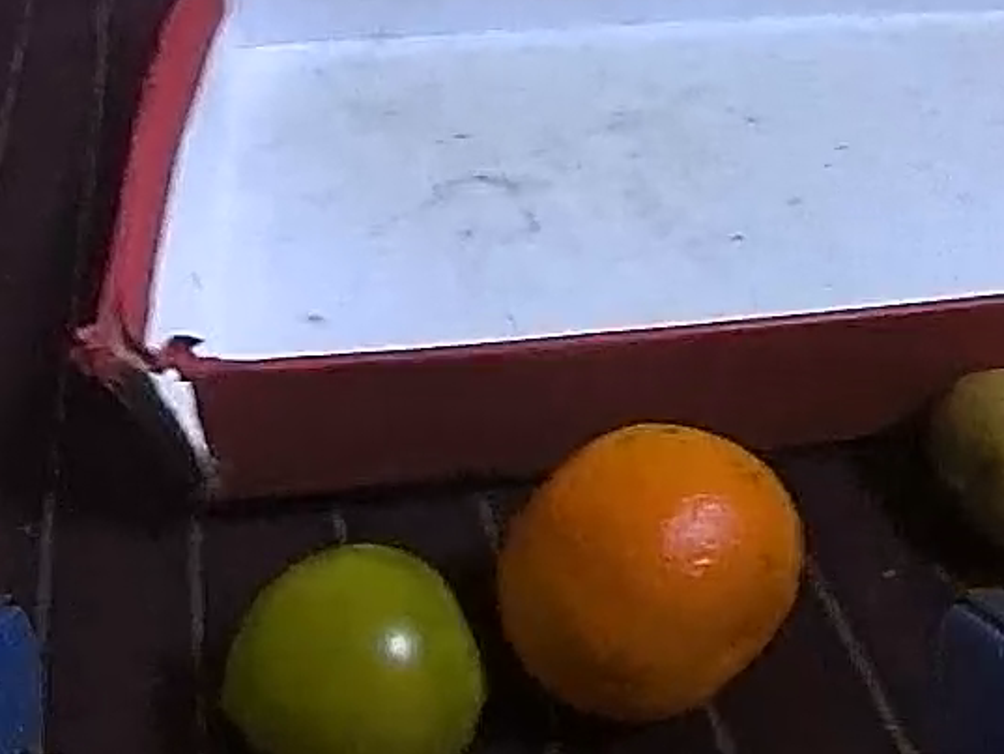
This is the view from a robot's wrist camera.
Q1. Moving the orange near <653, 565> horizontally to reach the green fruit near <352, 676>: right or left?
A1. Left.

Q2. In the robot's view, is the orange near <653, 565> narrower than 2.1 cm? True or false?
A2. False.

